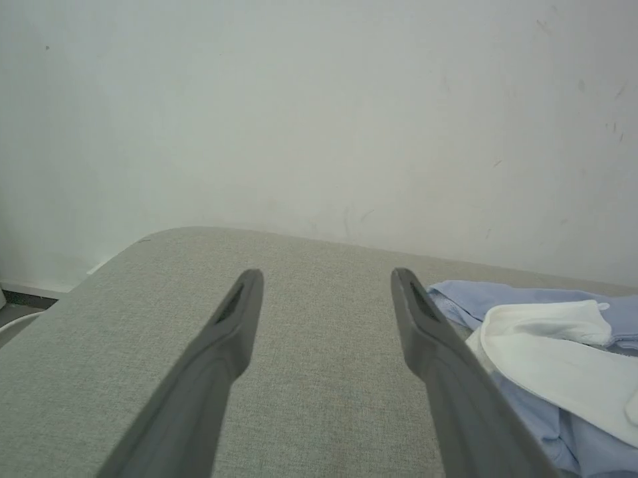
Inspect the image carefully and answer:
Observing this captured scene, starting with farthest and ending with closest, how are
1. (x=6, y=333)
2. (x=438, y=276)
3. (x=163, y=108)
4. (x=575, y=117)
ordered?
(x=6, y=333)
(x=163, y=108)
(x=575, y=117)
(x=438, y=276)

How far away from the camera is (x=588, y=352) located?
0.223 meters

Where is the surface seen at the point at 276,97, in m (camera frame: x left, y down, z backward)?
(0.069, -0.230, -0.532)

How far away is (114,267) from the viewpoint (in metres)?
0.399

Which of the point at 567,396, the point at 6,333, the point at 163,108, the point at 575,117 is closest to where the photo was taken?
the point at 567,396

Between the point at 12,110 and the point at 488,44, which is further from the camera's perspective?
the point at 12,110

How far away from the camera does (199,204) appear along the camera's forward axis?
65.1 centimetres

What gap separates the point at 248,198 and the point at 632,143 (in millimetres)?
660

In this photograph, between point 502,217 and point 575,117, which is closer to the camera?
point 575,117

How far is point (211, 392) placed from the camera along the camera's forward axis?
70 mm

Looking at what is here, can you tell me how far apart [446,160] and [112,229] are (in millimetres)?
679

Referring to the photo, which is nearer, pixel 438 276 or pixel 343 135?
pixel 438 276

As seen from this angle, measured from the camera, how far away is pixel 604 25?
0.413 m

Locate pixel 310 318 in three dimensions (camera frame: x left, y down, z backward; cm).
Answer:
(0.8, 7.5, -31.3)

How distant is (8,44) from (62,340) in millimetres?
584

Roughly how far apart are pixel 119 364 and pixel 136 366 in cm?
1.4

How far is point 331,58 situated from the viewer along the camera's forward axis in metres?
0.492

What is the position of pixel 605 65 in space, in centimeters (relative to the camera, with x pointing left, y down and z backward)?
(-42.1, -25.6, -43.6)

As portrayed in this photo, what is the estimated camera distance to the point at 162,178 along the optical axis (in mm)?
635

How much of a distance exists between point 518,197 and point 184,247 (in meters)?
0.544

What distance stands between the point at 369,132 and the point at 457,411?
525 millimetres

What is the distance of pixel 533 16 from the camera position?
42.4 cm

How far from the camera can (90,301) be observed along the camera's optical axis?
0.335 meters
